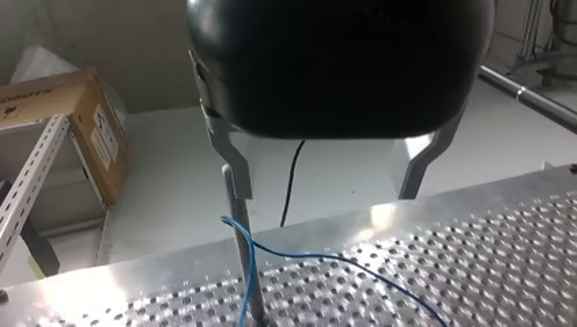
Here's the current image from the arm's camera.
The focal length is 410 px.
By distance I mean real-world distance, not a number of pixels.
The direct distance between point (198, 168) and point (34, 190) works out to 0.87 metres.
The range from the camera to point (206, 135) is 2.15 metres.
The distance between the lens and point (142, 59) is 2.22 metres.
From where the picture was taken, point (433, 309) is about 0.34 metres away.
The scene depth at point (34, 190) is 1.04 metres.
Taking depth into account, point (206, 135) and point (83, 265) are 0.94 metres apart.
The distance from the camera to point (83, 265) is 1.40 metres.
